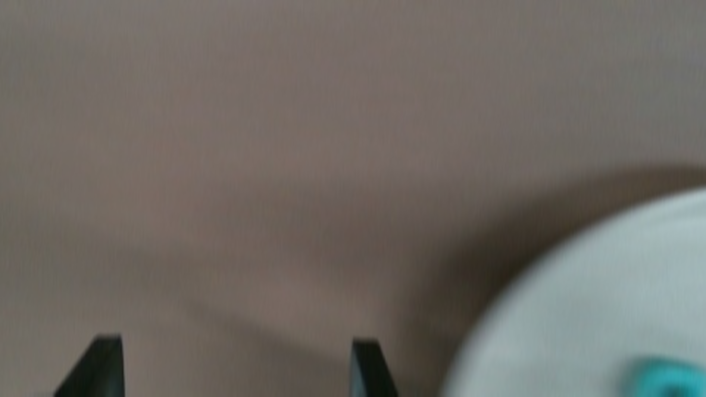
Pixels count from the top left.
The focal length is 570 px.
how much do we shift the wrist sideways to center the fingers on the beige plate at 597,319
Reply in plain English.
Taken left-right from the claw, the beige plate at 597,319 is located 5.0 inches to the right.
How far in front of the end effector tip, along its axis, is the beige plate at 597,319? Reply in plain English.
The axial distance from the jaws to the beige plate at 597,319 is 1.6 inches.
